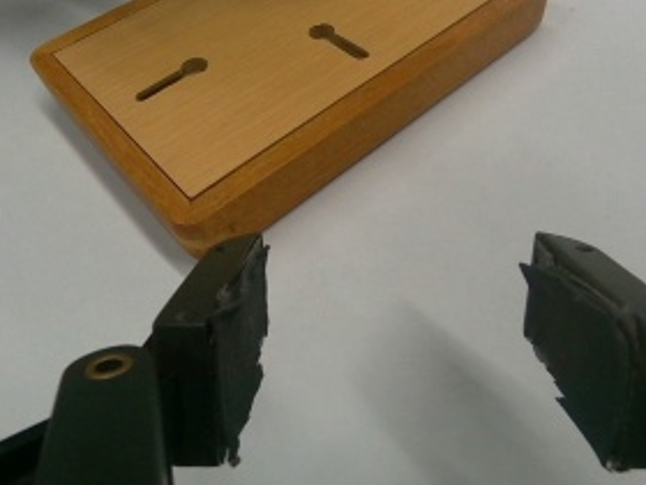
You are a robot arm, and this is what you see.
1. From the camera, how far is the spot at (527, 227)? Tell me briefly.
About 0.151 m.
2. Is the spot at (63, 86) or the spot at (614, 333) the nearer one? Tell me briefly.
The spot at (614, 333), it seems.
3. Which has more distance from the camera: the board at (294, 70) or the spot at (446, 317)? Tell me briefly.
Probably the board at (294, 70).
4. Please report the distance between the lens and the spot at (51, 79). Tell me briefly.
It's roughly 0.188 m from the lens.
5. Camera-to-spot at (291, 426) range? Tell me briefly.
It's roughly 0.130 m from the lens.
6. How far is the spot at (635, 255) from where the picture was taken? Tell me briefly.
About 0.141 m from the camera.
7. Give the 3D distance separating the spot at (51, 79) and the spot at (446, 317). Tell me briefly.
approx 0.163 m
